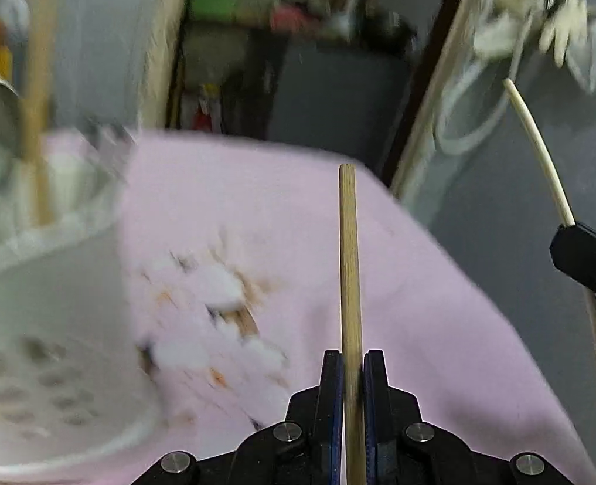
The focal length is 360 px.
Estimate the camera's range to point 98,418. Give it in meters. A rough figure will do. 0.12
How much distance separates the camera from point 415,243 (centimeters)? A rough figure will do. 37
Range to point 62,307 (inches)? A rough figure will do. 3
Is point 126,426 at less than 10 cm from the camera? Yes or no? No.
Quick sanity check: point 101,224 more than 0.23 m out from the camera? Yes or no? No.
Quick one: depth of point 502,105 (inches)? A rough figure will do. 29
